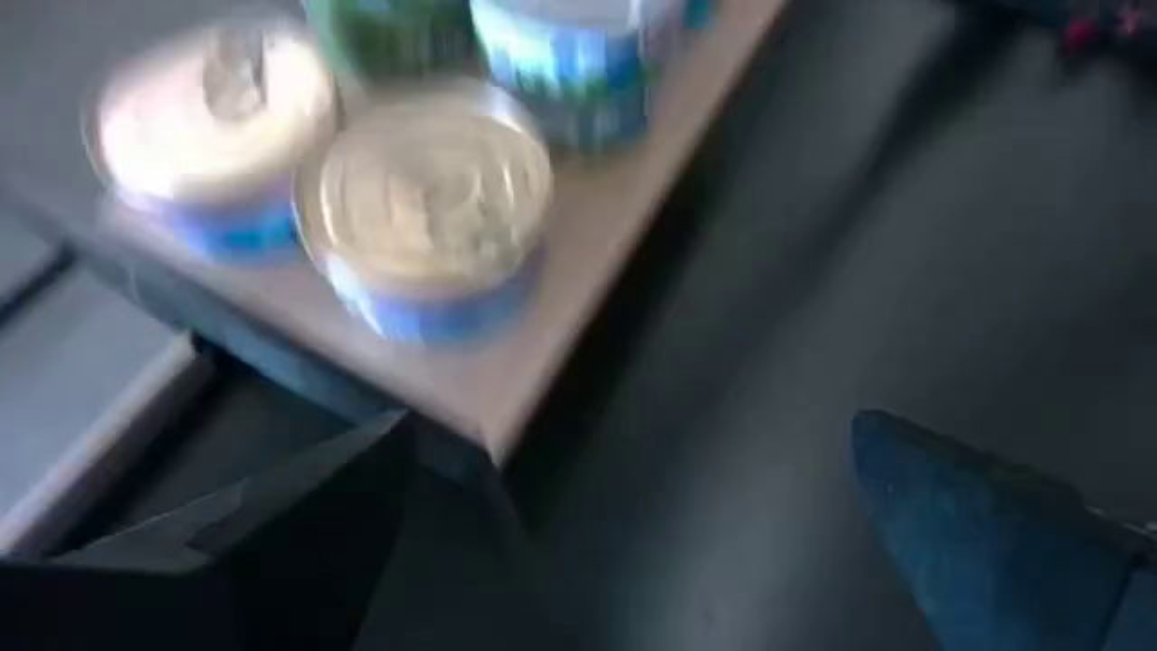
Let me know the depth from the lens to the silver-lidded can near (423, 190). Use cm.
21.1
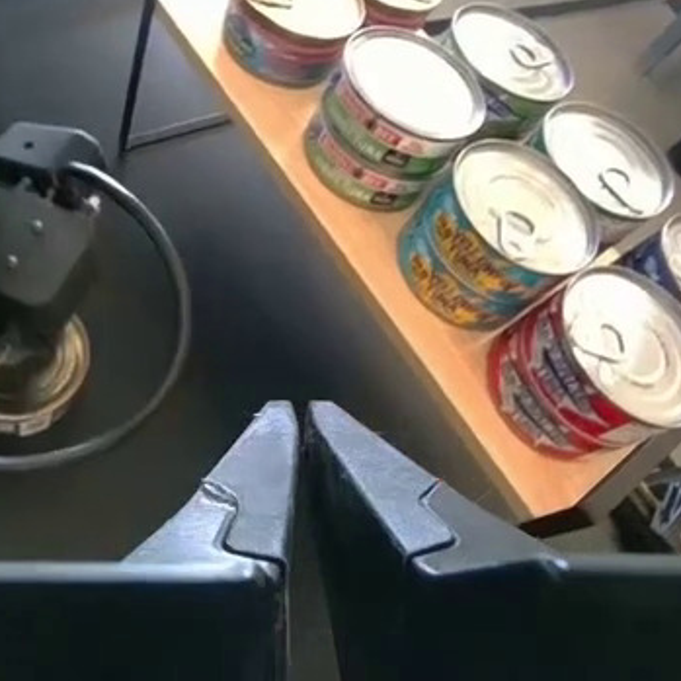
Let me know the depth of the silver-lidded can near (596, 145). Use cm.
36.9
